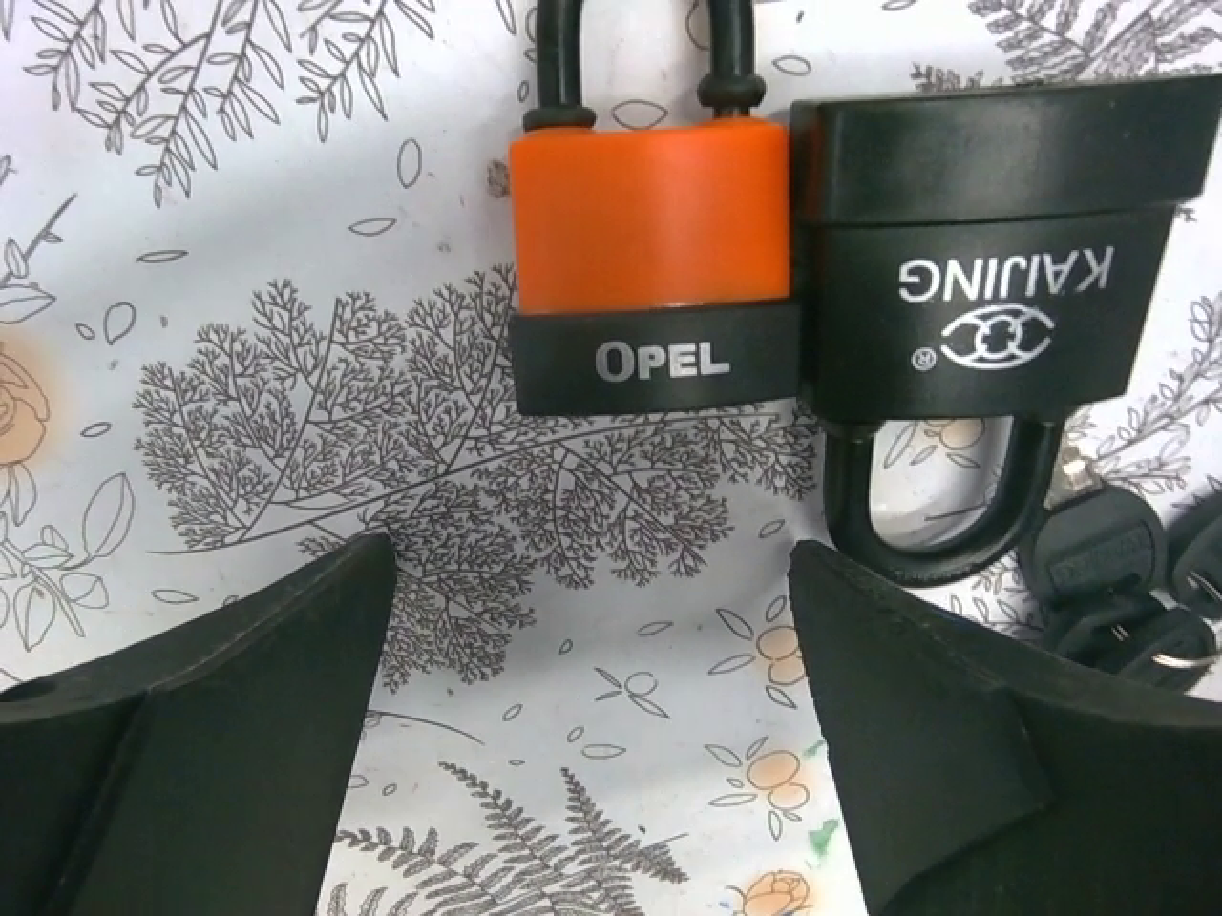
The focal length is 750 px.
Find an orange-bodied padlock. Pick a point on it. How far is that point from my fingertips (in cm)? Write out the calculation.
Where the fingertips would meet: at (589, 555), depth ≈ 14.9 cm
Orange-bodied padlock: at (655, 306), depth ≈ 11.1 cm
Ahead = object depth - fingertip depth = 11.1 - 14.9 = -3.8 cm
Right of the fingertips ≈ 1.0 cm
Down from the fingertips ≈ -4.1 cm
Total distance = sqrt(ahead^2 + right^2 + down^2) = sqrt((-3.8)^2 + 1.0^2 + (-4.1)^2) = 5.7 cm
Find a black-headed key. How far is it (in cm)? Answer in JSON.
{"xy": [1096, 542], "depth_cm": 14.9}
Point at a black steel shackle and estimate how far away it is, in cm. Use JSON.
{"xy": [732, 90], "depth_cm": 11.1}
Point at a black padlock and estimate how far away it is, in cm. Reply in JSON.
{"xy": [982, 229], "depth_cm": 10.6}
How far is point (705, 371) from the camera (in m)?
0.113
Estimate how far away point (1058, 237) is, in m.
0.106
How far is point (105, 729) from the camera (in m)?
0.063
